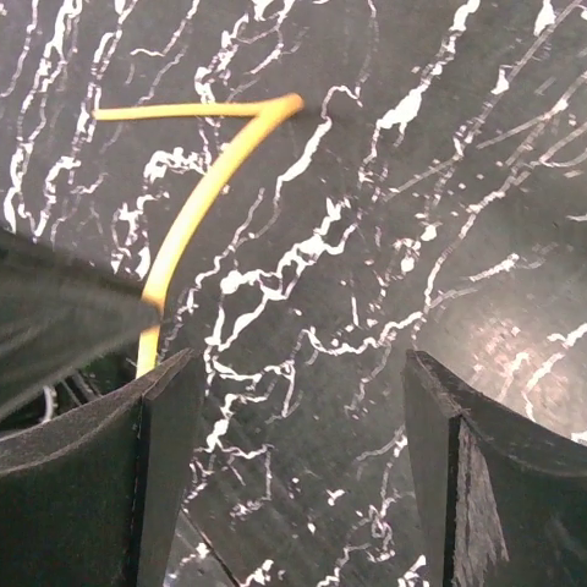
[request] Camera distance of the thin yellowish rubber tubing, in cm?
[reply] 32.6
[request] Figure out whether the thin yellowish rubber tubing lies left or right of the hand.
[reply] left
